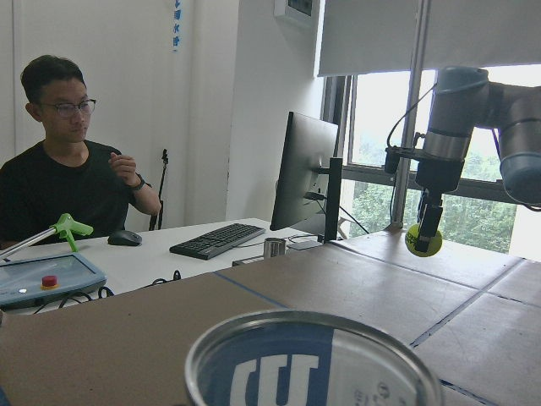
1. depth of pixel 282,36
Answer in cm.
around 259.0 centimeters
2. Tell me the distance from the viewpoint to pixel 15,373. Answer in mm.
around 432 millimeters
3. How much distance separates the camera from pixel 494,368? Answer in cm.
around 52.4 centimeters
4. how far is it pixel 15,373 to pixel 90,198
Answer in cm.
around 96.5 centimeters
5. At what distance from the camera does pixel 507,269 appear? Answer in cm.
around 99.0 centimeters
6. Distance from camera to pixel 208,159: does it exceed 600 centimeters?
no
